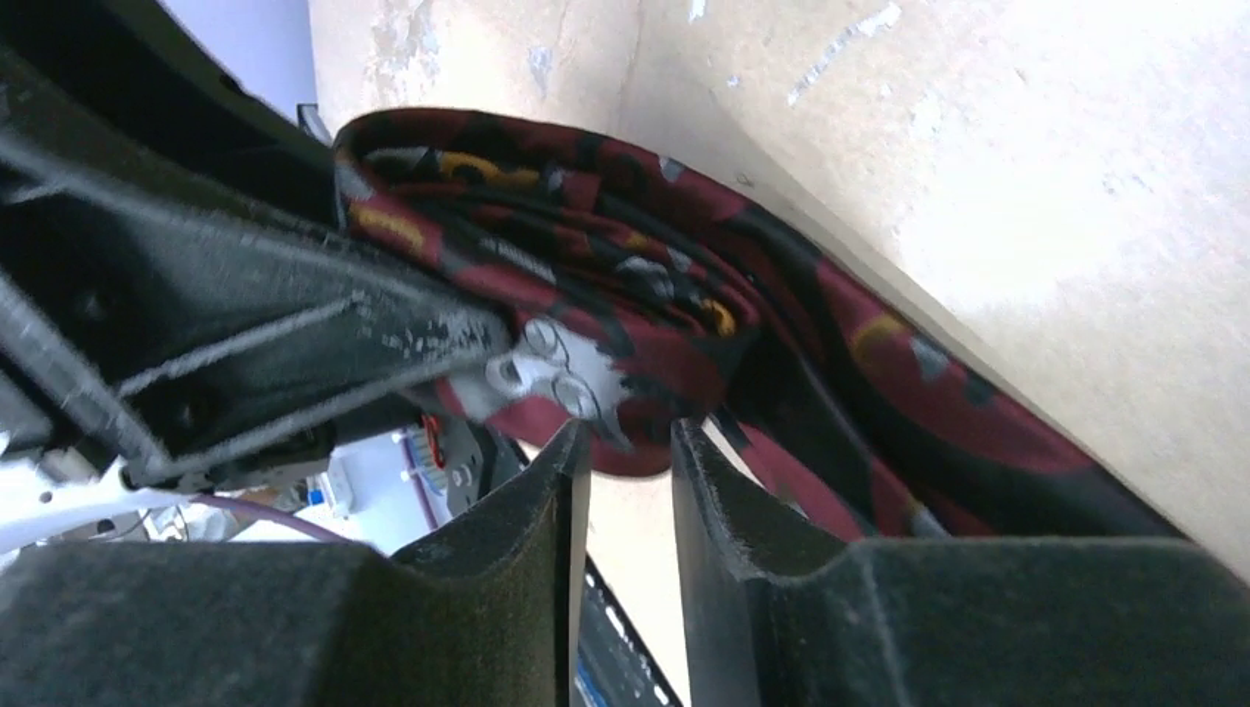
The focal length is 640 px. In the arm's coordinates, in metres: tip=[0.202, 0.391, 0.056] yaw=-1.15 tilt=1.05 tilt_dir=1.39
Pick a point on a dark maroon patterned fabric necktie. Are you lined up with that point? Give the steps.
Dark maroon patterned fabric necktie: pixel (687, 312)
Spot straight below the gripper: (630, 429)
Error right in the picture ~ 0.002 m
Error up in the picture ~ 0.026 m
Picture right, in the arm's axes = (cos(yaw), sin(yaw)) = (cos(-1.15), sin(-1.15)) = (0.408, -0.913)
Picture up, in the arm's axes = (-sin(yaw), cos(yaw)) = (0.913, 0.408)
Move = error right * picture right + error up * picture up = 0.002 * (0.408, -0.913) + 0.026 * (0.913, 0.408) = (0.025, 0.009) m
New position = tip + move = (0.202, 0.391) + (0.025, 0.009) = (0.227, 0.400) m
Distance to move = sqrt(0.025**2 + 0.009**2) = 0.027 m
Lined up (within 0.02 m)? 0.027 >= 0.02, so no
